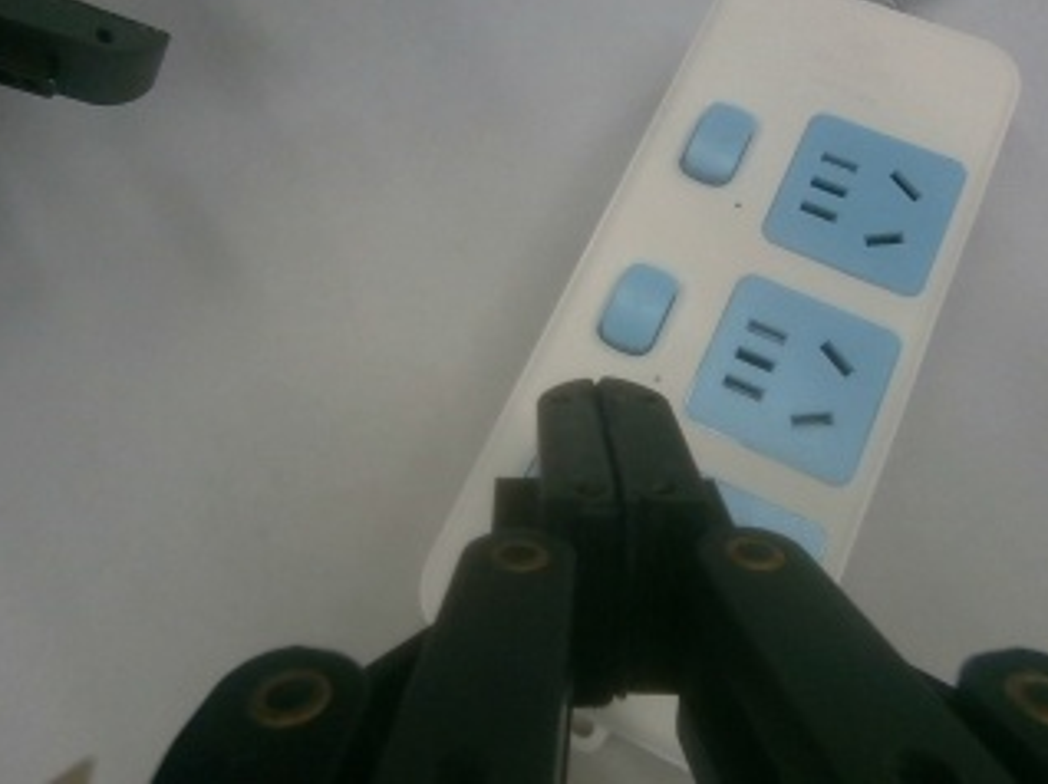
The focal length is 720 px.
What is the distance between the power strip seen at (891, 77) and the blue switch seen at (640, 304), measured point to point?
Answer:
7.8cm.
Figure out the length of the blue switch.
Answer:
1.8cm.
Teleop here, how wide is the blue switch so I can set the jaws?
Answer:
1.2cm.
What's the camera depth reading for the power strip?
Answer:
15.6cm.
